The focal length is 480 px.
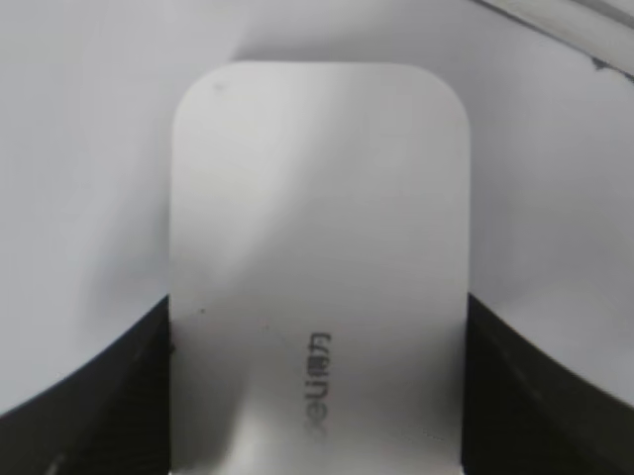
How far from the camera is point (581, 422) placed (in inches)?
2.67

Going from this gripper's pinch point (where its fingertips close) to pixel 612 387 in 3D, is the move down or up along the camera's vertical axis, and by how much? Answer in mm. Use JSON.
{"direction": "down", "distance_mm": 22}

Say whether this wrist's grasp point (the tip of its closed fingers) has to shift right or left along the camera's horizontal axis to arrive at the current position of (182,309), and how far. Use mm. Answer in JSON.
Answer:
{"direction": "left", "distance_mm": 27}

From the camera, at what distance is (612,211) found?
12.9 centimetres

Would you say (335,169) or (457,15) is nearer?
(335,169)

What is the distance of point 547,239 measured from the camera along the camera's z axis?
0.131 m

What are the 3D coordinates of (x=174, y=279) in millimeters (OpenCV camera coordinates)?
(-29, 12, 97)

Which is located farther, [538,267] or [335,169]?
[538,267]

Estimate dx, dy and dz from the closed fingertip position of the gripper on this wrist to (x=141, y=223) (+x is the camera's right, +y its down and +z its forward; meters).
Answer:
(-0.048, -0.024, 0.013)

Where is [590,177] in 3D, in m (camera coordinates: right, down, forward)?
(0.072, -0.011, 0.129)

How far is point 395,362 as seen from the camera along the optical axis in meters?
0.095

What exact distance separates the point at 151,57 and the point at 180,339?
0.075 metres

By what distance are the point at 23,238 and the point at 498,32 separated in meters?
0.140

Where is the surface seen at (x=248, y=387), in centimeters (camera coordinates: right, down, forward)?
(-1.4, 3.3, 9.6)

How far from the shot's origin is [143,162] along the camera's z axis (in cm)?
13.2

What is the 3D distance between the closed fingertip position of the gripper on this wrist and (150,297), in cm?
4.9

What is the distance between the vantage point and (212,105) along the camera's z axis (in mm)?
96

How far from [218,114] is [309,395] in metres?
0.058

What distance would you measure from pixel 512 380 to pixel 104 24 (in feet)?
0.414

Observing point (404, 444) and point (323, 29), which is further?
point (323, 29)

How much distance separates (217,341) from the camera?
96mm

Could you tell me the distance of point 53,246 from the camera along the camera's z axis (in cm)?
13.5

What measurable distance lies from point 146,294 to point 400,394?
78 mm

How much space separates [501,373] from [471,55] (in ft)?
0.272

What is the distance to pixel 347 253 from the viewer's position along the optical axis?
0.312 ft
